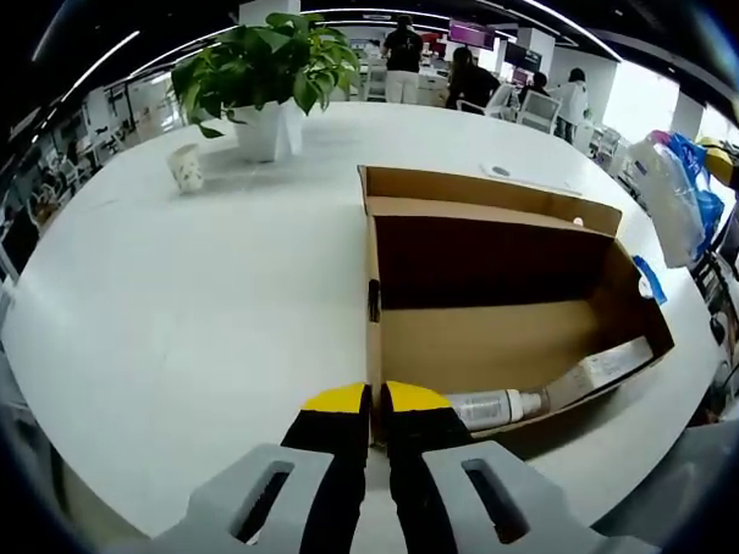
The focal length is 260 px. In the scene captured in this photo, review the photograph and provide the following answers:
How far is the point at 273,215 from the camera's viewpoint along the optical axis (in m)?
0.33

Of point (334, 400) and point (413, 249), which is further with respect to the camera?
point (413, 249)

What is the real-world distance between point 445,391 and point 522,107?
10.072 feet

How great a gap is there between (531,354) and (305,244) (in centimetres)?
27.3

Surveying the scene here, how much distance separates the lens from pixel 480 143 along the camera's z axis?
1.882 feet

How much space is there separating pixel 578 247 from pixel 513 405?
17.9cm

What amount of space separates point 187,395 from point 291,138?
0.47 m

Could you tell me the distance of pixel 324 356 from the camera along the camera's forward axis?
20.8 centimetres

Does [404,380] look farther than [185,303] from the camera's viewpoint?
No

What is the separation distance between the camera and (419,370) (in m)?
0.20

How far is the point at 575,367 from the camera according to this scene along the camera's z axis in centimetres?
13.9

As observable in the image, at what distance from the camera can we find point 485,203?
1.086 feet

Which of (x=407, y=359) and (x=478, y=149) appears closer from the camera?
(x=407, y=359)

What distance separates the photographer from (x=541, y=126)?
77.67 inches

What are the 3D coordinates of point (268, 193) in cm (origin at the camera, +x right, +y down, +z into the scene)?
(-16.3, -13.2, 37.4)

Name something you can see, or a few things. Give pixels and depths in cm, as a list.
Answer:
- plant [271,71]: 28.3 cm

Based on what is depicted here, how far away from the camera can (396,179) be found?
0.32 meters

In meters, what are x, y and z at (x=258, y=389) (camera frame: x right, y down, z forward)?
(-0.092, 0.093, 0.184)
